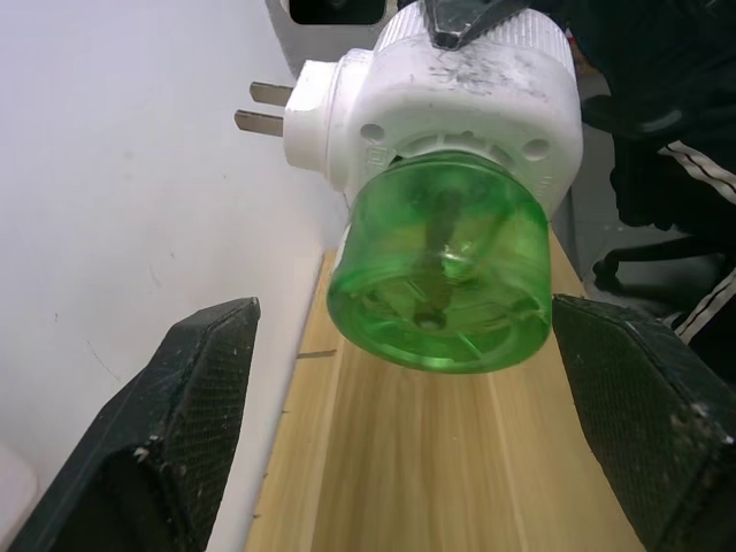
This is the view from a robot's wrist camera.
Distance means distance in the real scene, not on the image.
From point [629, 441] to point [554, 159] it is 0.057 metres.
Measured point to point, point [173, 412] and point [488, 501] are 0.289 metres apart.
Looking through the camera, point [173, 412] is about 0.061 metres away.
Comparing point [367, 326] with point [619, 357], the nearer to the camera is point [619, 357].
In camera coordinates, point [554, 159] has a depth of 0.097 metres.
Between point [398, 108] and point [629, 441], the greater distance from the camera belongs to point [398, 108].
